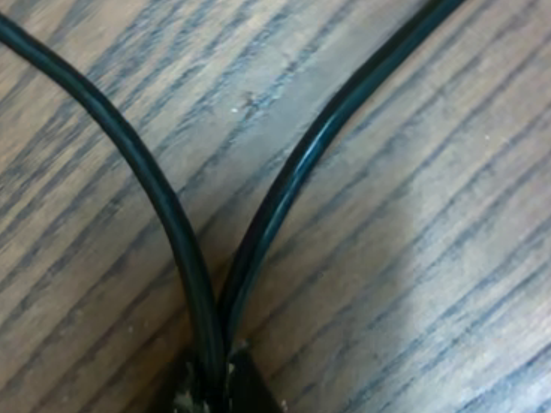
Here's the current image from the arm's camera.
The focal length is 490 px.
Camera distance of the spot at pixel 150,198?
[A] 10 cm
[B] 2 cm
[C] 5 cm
[A] 10 cm
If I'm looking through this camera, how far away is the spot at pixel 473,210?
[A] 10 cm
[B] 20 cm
[A] 10 cm
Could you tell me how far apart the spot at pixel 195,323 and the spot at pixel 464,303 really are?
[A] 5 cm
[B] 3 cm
[A] 5 cm
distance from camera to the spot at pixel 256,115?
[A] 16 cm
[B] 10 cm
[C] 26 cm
[B] 10 cm
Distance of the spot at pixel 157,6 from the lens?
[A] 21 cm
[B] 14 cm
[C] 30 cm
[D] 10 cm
[D] 10 cm
